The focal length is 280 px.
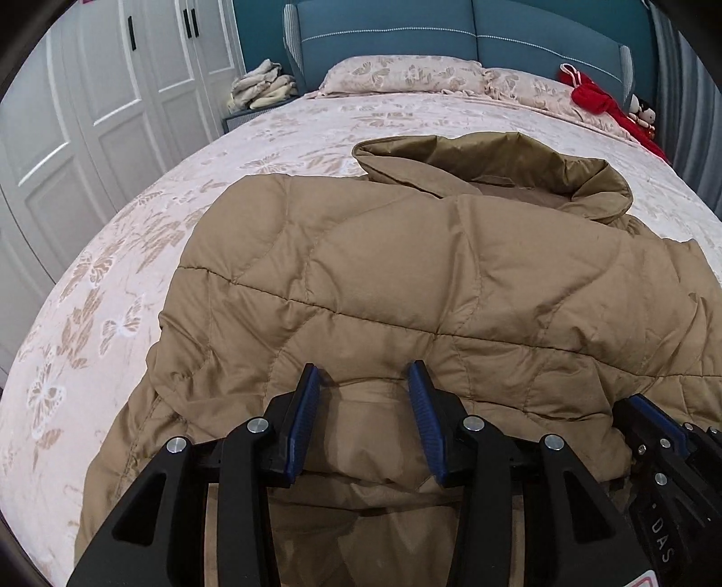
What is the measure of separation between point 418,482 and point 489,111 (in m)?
0.833

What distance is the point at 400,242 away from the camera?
0.414 feet

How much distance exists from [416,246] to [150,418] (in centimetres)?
15.6

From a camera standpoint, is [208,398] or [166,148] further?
[166,148]

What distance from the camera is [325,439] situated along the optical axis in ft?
0.332

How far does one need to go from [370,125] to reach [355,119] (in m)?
0.080

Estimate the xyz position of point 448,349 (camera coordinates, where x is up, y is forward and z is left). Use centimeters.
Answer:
(-2.0, 11.4, -3.6)

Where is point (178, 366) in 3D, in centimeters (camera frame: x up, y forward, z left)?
(-3.2, 11.5, 9.1)

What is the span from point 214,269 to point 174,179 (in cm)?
45.2

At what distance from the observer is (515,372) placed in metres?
0.100

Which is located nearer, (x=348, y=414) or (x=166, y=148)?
(x=348, y=414)

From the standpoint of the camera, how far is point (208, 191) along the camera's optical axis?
1.089 feet

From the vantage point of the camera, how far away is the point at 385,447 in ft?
0.317

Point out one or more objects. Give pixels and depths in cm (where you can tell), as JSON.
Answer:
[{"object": "tan quilted puffer jacket", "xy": [388, 271], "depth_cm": 12.3}, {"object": "bed", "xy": [113, 289]}, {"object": "red garment", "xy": [596, 97]}]

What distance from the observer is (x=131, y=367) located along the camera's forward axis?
150mm

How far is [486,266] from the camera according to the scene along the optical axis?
0.114 m

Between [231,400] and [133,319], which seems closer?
[231,400]

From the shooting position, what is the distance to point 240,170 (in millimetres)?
368
